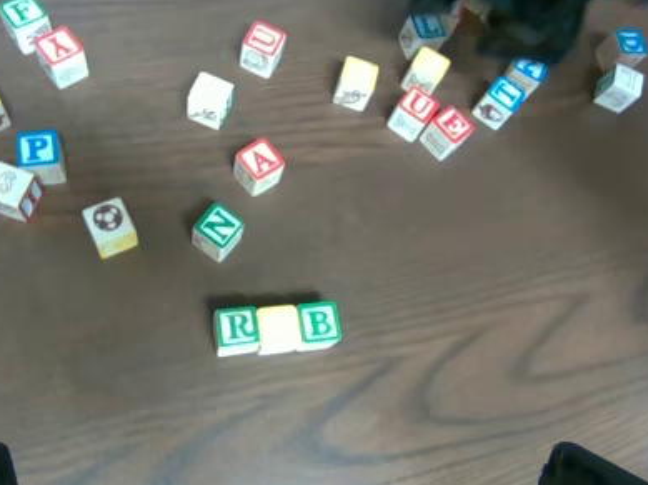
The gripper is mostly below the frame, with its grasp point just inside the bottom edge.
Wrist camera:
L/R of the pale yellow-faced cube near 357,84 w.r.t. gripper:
right
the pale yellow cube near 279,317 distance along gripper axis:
275 millimeters
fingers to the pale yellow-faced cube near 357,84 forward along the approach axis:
429 millimeters
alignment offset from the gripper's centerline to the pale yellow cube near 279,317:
4 millimeters to the right and 124 millimeters down
